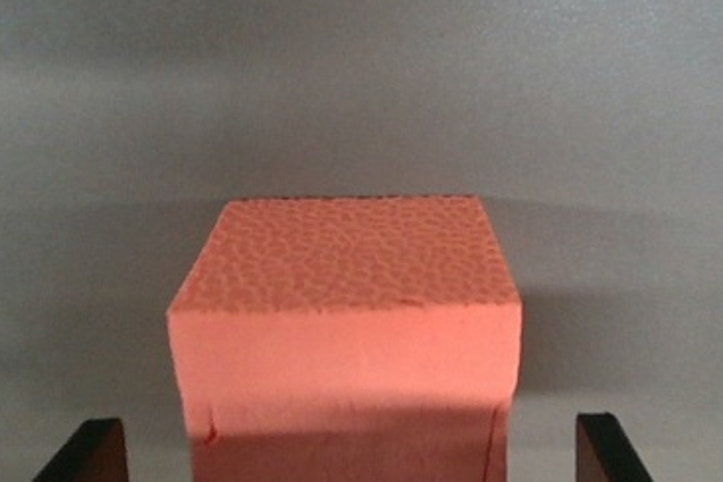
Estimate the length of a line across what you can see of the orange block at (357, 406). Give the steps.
Physical span ≈ 5.6 cm
Opposite edges: (184, 410), (508, 404)
Apparent span = √((508 - 184)² + (410 - 404)²) = 324 px
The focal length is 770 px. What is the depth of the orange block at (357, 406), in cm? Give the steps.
Depth = focal length × physical span / apparent span = 770 × 5.6 / 324 = 13.3 cm
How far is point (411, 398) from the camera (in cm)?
13.0
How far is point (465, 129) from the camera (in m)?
0.172
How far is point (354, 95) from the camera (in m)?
0.170
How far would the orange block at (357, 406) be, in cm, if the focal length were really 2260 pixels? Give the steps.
Depth = focal length × physical span / apparent span = 2260 × 5.6 / 324 = 39.1 cm
